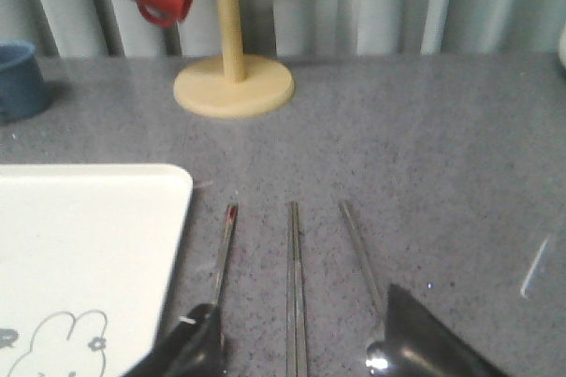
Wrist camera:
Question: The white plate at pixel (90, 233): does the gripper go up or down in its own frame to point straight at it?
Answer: Down.

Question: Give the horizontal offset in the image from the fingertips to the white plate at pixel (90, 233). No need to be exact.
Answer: 18 cm to the left.

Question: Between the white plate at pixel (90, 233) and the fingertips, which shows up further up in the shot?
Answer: The white plate at pixel (90, 233).

